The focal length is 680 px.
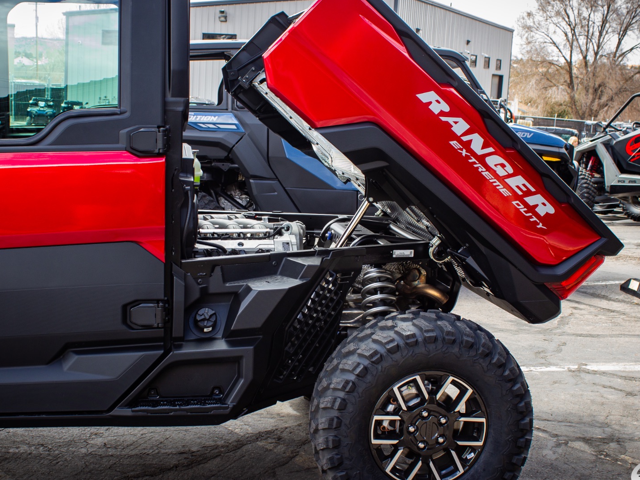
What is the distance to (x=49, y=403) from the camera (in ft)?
8.39

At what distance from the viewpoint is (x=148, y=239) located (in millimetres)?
2572

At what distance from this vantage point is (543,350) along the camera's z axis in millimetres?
5487

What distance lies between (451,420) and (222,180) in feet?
18.2

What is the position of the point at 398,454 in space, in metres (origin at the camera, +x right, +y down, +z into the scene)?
(0.32, 0.87, 2.79)

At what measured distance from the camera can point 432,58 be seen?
8.82 ft

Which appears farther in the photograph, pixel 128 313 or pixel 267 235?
pixel 267 235

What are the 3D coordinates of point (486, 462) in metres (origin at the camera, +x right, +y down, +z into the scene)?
(0.68, 0.92, 2.85)

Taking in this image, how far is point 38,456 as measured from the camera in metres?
3.39

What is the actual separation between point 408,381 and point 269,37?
166 centimetres

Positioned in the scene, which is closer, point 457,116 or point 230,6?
point 457,116

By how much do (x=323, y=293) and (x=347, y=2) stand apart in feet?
3.88

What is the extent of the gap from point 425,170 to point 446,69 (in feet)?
1.32

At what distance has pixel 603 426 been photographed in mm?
4019

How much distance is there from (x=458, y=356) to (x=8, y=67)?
6.68 feet

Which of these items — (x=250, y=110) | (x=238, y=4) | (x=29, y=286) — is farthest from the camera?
(x=238, y=4)

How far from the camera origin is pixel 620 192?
12.8m

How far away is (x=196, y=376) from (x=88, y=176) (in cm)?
90

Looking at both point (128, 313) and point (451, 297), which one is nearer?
point (128, 313)

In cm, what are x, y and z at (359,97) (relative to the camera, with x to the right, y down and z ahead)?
(15, -54, 263)

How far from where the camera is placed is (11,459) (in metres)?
3.35

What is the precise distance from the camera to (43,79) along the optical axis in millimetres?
2452

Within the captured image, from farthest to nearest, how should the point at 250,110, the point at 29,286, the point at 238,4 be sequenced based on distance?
the point at 238,4, the point at 250,110, the point at 29,286
